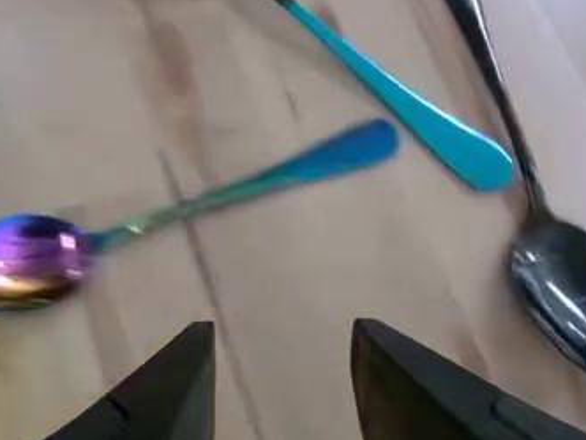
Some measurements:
**Estimate depth: point (382, 432).**
10.0 cm.

**Where along the depth axis is point (330, 414), counting from the camera?**
20.1 cm.

**How much deeper does point (149, 124) sit in the image than point (200, 363)?**
13.6 cm.

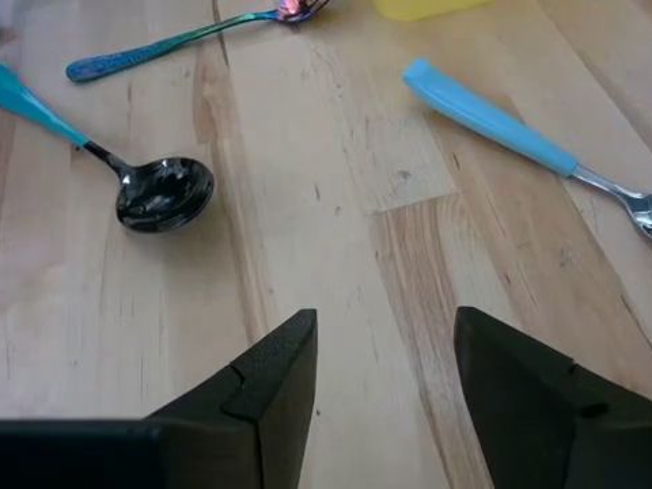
**Estimate depth: point (580, 425).**
5.5 cm.

**Where along the depth axis is point (357, 450), counting from the camera?**
14.7 cm.

